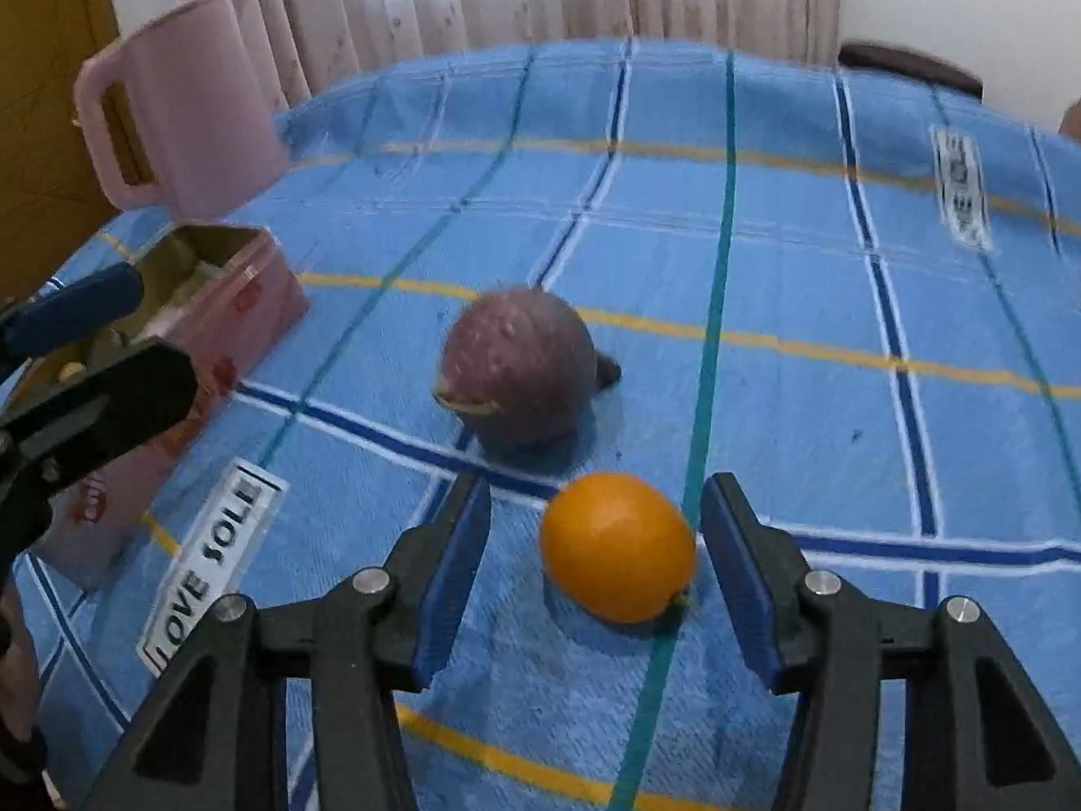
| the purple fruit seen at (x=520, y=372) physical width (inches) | 2 |
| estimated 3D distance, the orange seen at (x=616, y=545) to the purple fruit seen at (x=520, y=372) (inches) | 2 |
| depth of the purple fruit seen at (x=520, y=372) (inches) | 5 |
